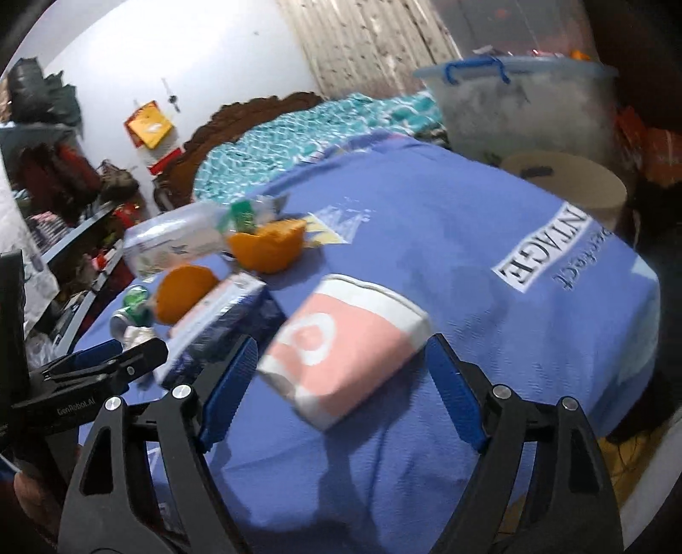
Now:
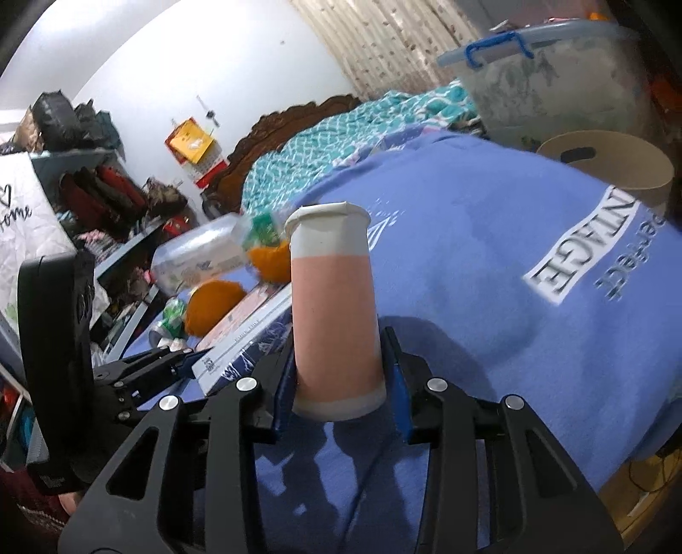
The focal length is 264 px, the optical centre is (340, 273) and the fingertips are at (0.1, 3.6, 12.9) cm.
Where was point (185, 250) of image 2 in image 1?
[157, 233]
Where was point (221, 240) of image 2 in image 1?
[197, 225]
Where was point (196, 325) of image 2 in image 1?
[166, 311]
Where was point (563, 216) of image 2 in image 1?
[524, 223]
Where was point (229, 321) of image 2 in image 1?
[206, 306]
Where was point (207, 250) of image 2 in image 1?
[182, 234]
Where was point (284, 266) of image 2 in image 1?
[262, 253]
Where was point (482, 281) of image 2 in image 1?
[454, 272]
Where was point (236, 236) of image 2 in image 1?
[214, 221]
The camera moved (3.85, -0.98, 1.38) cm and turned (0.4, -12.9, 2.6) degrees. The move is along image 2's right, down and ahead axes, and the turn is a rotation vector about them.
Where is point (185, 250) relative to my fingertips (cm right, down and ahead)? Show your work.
Match in image 1: (157, 233)
Lens distortion: too large to triangulate
Depth by eye ≈ 28.5 cm
Right of the camera ≈ -19.3 cm
Down from the camera ≈ -2.9 cm
Offset = (right, down, depth) - fingertips = (-19.3, -2.9, 28.5) - (0.1, 3.6, 12.9) = (-19.4, -6.5, 15.6) cm
Would the fingertips close on that exact spot? no
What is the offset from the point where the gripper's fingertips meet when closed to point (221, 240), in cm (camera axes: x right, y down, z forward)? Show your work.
Match in image 1: (197, 225)
Lens distortion: too large to triangulate
Depth by eye ≈ 29.3 cm
Right of the camera ≈ -14.3 cm
Down from the camera ≈ -4.0 cm
Offset = (right, down, depth) - fingertips = (-14.3, -4.0, 29.3) - (0.1, 3.6, 12.9) = (-14.4, -7.6, 16.4) cm
Would the fingertips close on that exact spot? no
